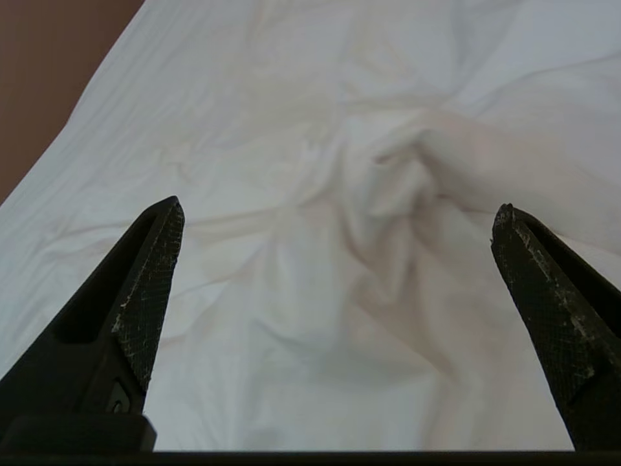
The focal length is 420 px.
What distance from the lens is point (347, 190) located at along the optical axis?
1.619ft

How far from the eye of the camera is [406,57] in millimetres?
553

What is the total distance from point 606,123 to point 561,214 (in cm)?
8.4

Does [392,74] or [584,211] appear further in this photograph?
[392,74]

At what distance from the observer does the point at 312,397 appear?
39.3 cm

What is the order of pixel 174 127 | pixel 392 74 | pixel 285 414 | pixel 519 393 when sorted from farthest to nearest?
1. pixel 174 127
2. pixel 392 74
3. pixel 285 414
4. pixel 519 393

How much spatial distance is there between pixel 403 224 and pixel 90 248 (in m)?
0.562

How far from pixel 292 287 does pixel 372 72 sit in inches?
12.83

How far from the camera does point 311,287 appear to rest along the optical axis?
0.449 metres

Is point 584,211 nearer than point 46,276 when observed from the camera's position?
Yes

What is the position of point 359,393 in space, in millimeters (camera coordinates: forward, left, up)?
(378, -45, -146)

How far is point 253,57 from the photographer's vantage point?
74.8cm

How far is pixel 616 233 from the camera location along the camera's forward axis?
279 millimetres

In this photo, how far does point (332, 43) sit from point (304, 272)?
1.283ft

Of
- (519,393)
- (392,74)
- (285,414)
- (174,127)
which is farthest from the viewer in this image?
(174,127)

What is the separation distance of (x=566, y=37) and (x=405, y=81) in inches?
7.85

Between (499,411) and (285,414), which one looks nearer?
(499,411)

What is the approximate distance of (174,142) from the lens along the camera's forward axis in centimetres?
75.9

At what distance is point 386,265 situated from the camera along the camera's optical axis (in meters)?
0.413

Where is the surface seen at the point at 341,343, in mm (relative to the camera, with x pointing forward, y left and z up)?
(403, -30, -108)

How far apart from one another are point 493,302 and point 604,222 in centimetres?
9.2

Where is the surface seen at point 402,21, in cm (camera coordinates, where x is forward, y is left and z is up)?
(59.1, -13.0, 30.3)

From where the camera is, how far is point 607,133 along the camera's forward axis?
1.017 feet
